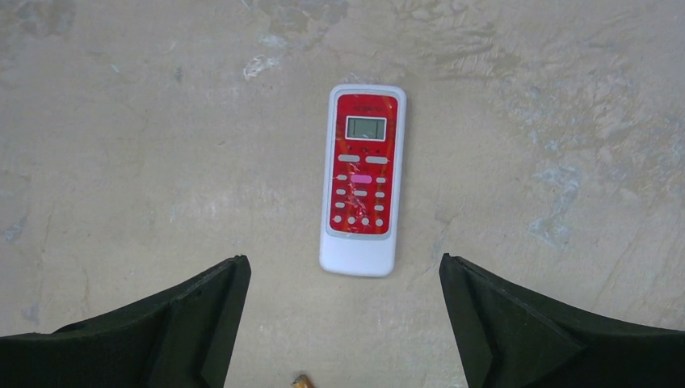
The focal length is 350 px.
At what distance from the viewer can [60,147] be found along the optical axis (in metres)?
0.279

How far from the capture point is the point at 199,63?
10.51 inches

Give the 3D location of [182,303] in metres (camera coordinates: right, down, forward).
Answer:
(-0.044, 0.028, 0.092)

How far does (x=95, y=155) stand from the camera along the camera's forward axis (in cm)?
27.7

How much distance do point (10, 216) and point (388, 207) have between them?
1.013 feet

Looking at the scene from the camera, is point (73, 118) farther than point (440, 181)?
Yes

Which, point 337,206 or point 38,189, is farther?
point 38,189

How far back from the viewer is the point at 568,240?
24.8 centimetres

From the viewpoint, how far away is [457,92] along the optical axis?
25.1 centimetres

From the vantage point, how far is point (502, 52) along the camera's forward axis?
0.248 metres

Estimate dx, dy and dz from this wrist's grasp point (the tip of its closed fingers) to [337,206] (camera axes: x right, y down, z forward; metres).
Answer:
(-0.006, -0.021, 0.095)

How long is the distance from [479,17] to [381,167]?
5.09 inches

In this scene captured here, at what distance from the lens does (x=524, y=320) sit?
0.081 metres

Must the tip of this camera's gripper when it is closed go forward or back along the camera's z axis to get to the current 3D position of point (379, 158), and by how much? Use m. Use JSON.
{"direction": "forward", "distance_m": 0.091}

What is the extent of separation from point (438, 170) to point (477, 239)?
0.058m

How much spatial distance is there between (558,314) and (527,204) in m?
0.187

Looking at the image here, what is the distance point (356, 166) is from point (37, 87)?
26.7 cm

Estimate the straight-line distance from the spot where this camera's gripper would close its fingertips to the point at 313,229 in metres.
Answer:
0.118

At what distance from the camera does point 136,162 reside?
27.4 centimetres

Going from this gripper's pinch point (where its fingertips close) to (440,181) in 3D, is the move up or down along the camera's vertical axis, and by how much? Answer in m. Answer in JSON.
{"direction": "up", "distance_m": 0.039}

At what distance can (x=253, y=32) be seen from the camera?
0.861 ft

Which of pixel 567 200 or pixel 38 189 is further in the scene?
pixel 38 189

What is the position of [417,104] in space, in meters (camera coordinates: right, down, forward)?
(0.049, -0.068, 0.254)

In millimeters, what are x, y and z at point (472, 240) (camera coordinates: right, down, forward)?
(89, 30, 254)

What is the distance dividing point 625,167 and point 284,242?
9.84 inches
